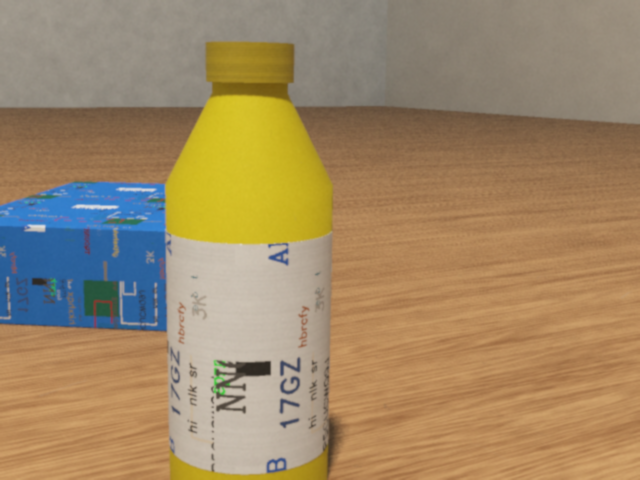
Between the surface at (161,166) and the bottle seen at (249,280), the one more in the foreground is the bottle seen at (249,280).
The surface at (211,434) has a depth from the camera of 290 millimeters.
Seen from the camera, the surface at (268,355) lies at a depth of 284 millimeters.
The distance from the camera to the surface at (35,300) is 502 millimeters.
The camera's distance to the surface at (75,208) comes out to 557 millimeters.
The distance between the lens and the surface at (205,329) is 284 millimeters.
